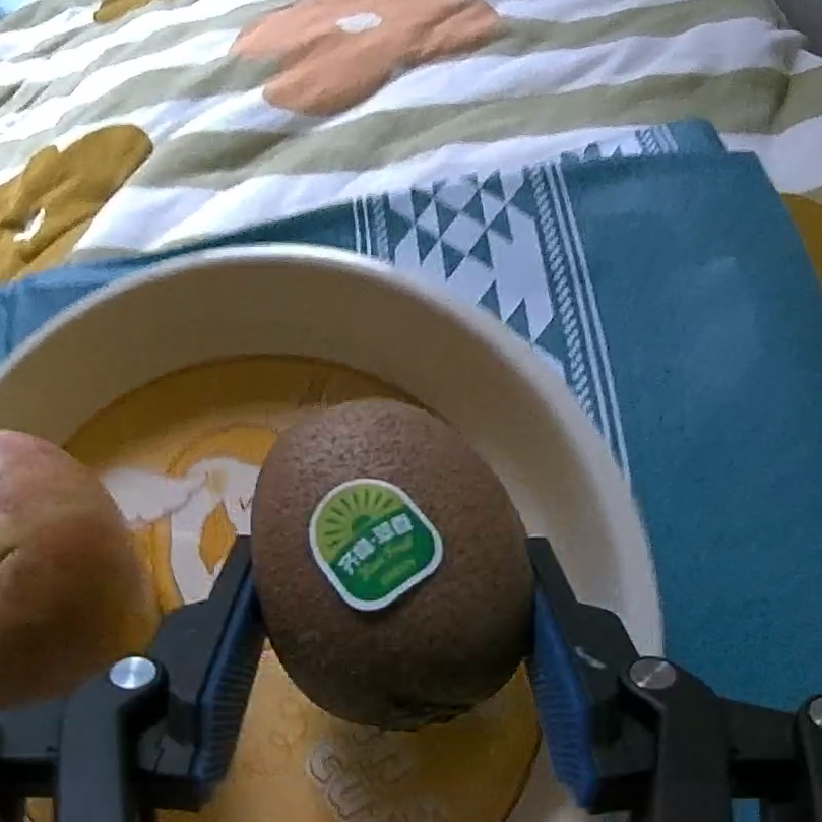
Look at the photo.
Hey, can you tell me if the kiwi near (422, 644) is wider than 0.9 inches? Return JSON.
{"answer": true}
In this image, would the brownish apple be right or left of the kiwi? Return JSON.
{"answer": "left"}
